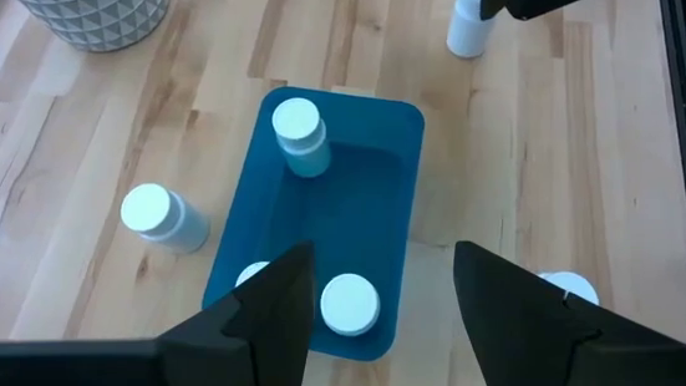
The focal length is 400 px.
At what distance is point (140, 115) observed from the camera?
1.283 feet

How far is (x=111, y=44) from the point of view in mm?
409

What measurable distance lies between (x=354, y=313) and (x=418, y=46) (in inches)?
11.00

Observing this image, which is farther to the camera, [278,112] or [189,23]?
[189,23]

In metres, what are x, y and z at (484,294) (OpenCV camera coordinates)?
(0.030, 0.022, 0.085)

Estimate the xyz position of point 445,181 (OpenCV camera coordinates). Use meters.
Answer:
(0.089, -0.010, 0.352)

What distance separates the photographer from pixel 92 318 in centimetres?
32.5

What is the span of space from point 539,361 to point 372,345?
0.640ft

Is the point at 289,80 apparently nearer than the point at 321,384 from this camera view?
No

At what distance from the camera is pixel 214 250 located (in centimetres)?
34.0

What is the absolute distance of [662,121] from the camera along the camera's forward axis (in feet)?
1.188

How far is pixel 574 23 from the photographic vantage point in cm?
40.4

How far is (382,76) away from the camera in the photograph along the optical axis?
393mm

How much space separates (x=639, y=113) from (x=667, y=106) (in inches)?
1.16

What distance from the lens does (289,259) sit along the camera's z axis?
92 millimetres

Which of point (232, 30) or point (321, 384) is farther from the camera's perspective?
point (232, 30)

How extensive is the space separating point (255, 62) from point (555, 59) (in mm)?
298
